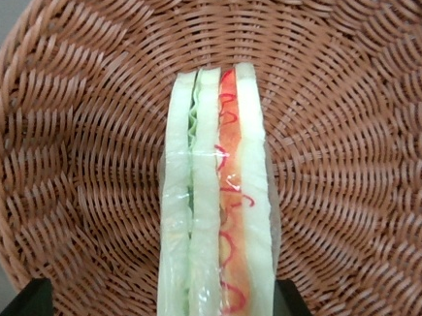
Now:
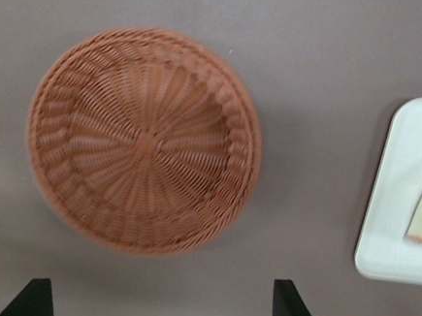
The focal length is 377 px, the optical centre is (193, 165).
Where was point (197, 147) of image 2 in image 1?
[323, 218]
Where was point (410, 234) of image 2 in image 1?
out of view
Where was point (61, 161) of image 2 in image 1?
[49, 138]
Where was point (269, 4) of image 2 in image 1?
out of view
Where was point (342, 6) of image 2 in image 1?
out of view
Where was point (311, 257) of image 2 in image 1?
out of view
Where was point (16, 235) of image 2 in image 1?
out of view
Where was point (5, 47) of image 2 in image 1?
out of view
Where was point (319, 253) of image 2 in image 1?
out of view
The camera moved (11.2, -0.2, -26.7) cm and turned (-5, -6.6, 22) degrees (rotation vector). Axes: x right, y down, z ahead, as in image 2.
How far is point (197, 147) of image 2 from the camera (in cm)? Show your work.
In image 1: (323, 218)
Lens distortion: small
Corrected for the turn = (323, 218) rotated by (5, 6.6, -22) degrees = (377, 124)
Disparity in x = 377 - 197 = 180 px
Pixels from centre = 377 - 193 = 184 px
Depth = (focal length × move right - pixels from centre × move ahead) / disparity = (377 × 11.2 - 184 × (-26.7)) / 180 = (4222.4 - (-4912.8)) / 180 = 9135.2 / 180 = 50.8 cm
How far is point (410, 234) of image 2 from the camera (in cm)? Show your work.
In image 1: out of view, so can't triangulate
Depth by eye ≈ 53.7 cm
